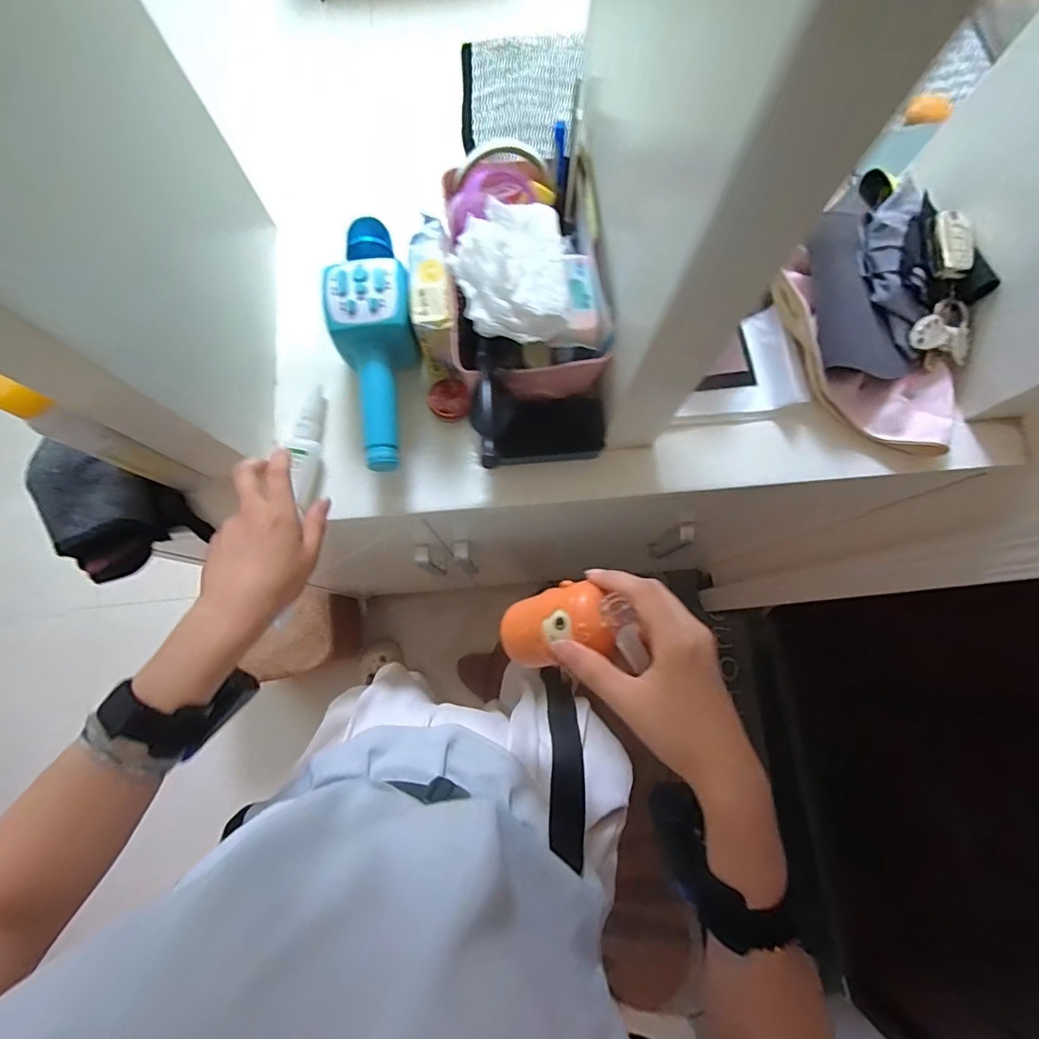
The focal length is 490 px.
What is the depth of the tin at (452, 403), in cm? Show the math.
Endpoints: (449, 377), (449, 422)
Real span ≈ 4.4 cm
Span in the image = 422 − 377 = 45 px
Depth = focal length × real span / span in the image = 490 × 4.4 / 45 = 47.9 cm
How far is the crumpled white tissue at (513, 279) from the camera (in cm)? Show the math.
Endpoints: (451, 270), (587, 270)
Real span ≈ 10.3 cm
Span in the image = 587 − 451 = 136 px
Depth = focal length × real span / span in the image = 490 × 10.3 / 136 = 37.1 cm
